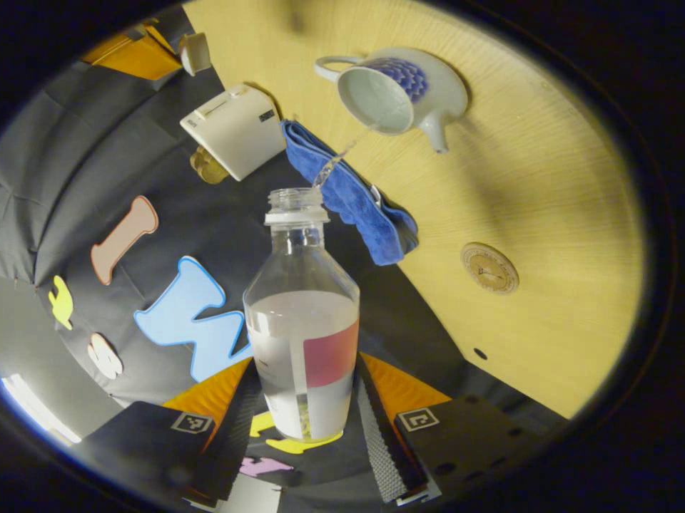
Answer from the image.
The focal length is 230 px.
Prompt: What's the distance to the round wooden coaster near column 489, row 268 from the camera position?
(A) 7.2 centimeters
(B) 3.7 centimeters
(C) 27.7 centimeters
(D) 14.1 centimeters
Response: C

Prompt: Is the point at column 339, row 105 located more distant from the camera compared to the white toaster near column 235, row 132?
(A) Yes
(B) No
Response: B

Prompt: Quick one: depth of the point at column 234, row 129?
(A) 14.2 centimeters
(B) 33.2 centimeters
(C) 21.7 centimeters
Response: B

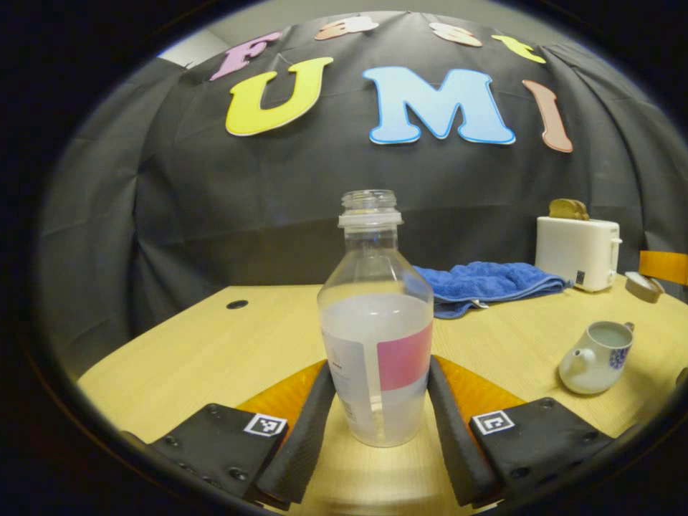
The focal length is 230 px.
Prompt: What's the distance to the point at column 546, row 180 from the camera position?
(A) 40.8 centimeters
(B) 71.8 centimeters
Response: A

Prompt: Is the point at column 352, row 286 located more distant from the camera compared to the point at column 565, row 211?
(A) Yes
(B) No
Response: B

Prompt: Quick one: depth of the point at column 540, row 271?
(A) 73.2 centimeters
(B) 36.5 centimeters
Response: B

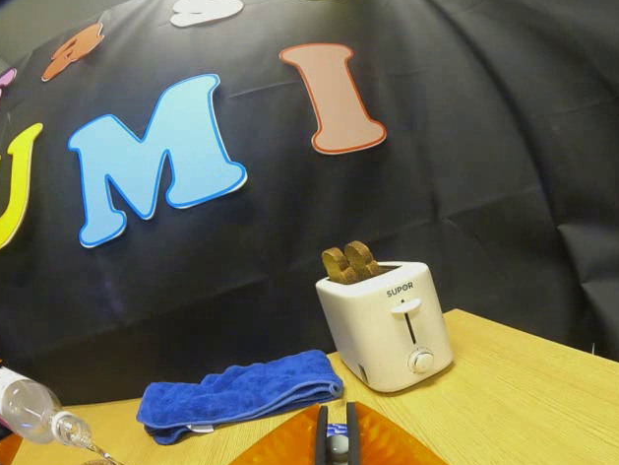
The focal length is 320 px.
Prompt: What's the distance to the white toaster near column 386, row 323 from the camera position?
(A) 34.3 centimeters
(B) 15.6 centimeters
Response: A

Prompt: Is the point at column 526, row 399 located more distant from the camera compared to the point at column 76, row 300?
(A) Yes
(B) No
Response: B

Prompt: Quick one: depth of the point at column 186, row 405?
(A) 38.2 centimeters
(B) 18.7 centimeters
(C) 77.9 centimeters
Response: A

